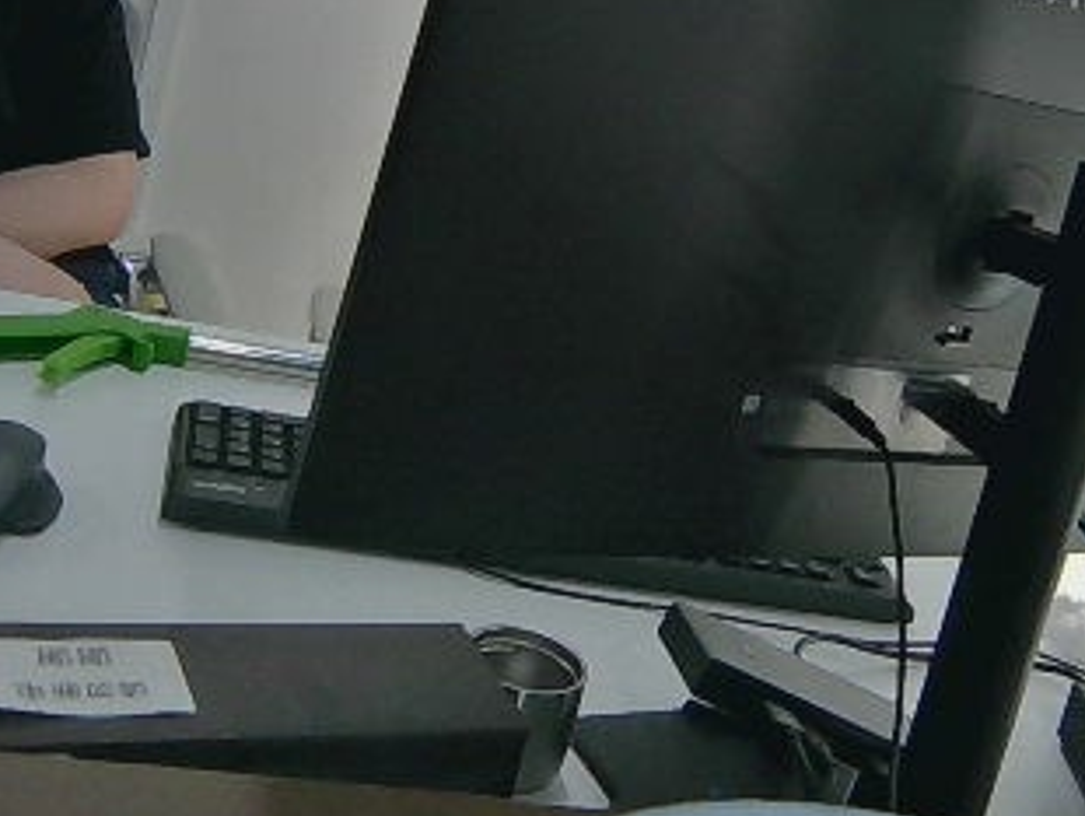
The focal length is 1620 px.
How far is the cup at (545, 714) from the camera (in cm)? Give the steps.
Actual size: about 6.1 cm
Endpoints: (522, 629), (559, 764)
Apparent size = sqrt((559 - 522)^2 + (764 - 629)^2) = 140 px
Distance = focal length * actual size / apparent size = 1620 * 6.1 / 140 = 70.6 cm
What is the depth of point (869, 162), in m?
0.64
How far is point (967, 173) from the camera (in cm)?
66.1
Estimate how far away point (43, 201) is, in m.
1.51
